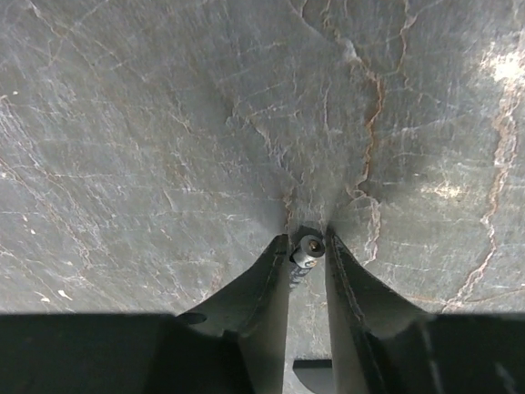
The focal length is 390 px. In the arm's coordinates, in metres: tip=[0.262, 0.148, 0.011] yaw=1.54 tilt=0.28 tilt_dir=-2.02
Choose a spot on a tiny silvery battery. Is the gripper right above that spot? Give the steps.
Tiny silvery battery: at (309, 247)
Where the gripper would land: (308, 241)
Gap right in the picture: about 0.001 m
Gap up in the picture: about -0.004 m
Picture right, in the arm's axes = (cos(yaw), sin(yaw)) = (cos(1.54), sin(1.54)) = (0.031, 1.000)
Picture up, in the arm's axes = (-sin(yaw), cos(yaw)) = (-1.000, 0.031)
Move = gap right * picture right + gap up * picture up = 0.001 * (0.031, 1.000) + (-0.004) * (-1.000, 0.031) = (0.004, 0.001) m
New position = tip + move = (0.262, 0.148) + (0.004, 0.001) = (0.266, 0.149) m
Length of the move = sqrt(0.004^2 + 0.001^2) = 0.004 m
Lined up (within 0.02 m)? 0.004 < 0.02, so yes
